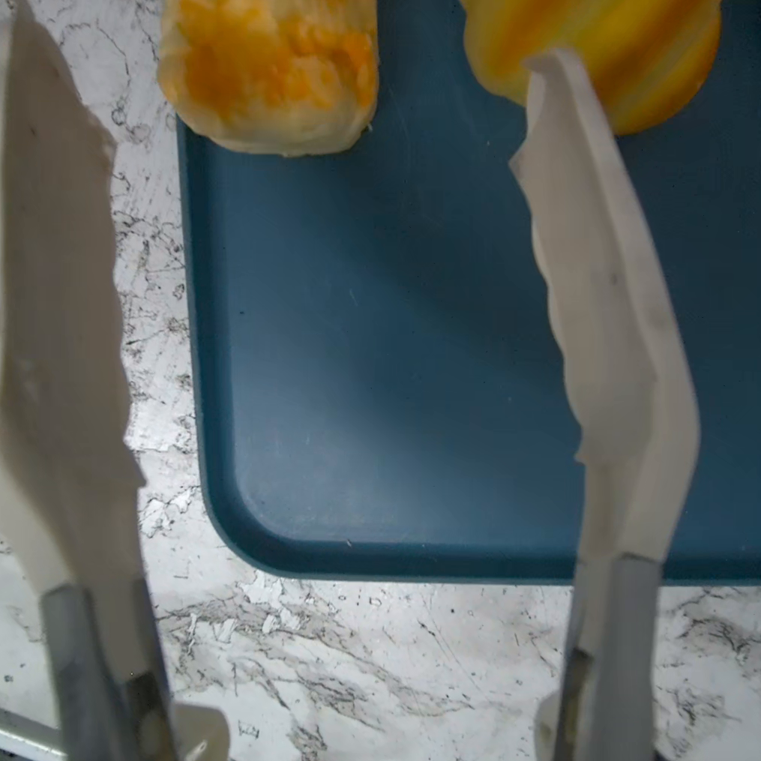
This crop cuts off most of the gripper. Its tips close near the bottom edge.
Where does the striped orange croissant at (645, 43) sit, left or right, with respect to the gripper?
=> right
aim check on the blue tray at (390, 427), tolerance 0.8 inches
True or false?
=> true
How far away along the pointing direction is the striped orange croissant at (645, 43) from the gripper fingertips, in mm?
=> 97 millimetres
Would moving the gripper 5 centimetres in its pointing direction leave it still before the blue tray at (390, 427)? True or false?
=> true
